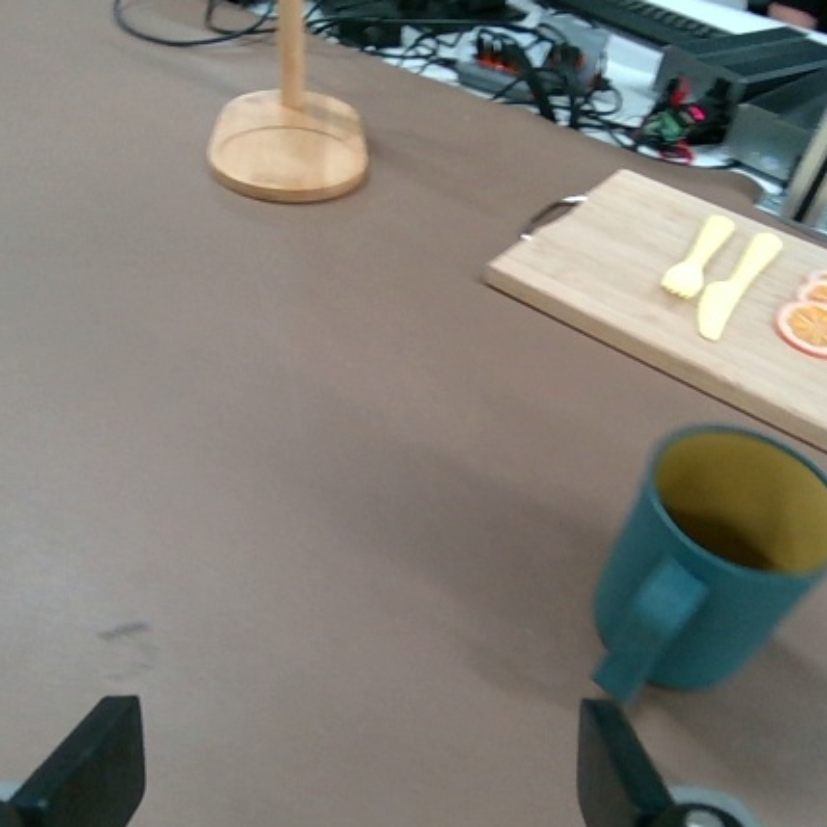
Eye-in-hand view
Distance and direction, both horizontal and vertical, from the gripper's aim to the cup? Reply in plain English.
Aiming the tool tip at the cup without moving forward requires 16.5 cm right and 1.4 cm up.
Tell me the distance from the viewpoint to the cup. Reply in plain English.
Looking through the camera, the cup is about 34.9 cm away.
